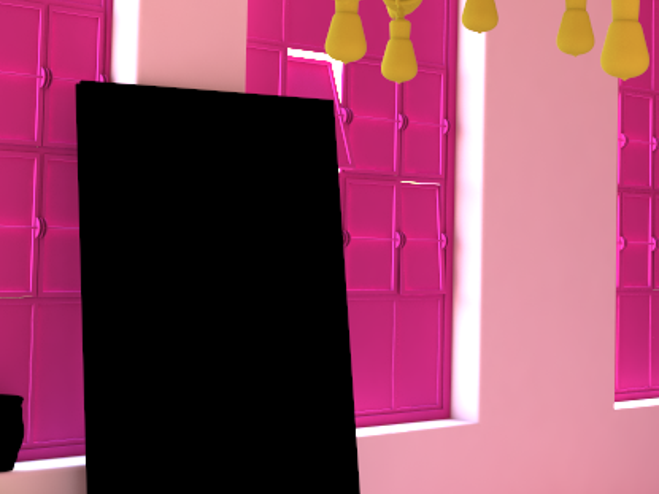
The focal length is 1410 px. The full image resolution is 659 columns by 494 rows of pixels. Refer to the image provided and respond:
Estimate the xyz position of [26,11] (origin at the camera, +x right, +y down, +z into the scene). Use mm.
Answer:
(-1200, -933, 5607)

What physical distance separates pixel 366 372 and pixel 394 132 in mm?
1178

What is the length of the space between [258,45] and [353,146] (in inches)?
28.8

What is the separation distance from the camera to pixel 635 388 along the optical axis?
8.22 metres

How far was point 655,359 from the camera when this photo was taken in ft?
27.4

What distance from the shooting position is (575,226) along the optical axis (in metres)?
7.51

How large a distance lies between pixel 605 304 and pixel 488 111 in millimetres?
1381

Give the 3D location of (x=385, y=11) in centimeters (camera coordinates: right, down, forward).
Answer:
(27, -116, 687)

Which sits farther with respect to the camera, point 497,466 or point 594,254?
point 594,254

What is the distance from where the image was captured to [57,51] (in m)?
5.70

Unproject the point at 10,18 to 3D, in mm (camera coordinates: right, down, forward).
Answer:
(-1251, -900, 5560)

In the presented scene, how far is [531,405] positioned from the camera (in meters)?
7.29

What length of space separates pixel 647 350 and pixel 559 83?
6.05 ft

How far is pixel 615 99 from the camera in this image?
7.72 meters

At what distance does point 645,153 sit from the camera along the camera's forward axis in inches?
325

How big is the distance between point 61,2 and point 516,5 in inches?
100

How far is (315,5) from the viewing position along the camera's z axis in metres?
6.58

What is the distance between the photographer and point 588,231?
7578 millimetres

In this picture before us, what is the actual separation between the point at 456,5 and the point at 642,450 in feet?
8.96
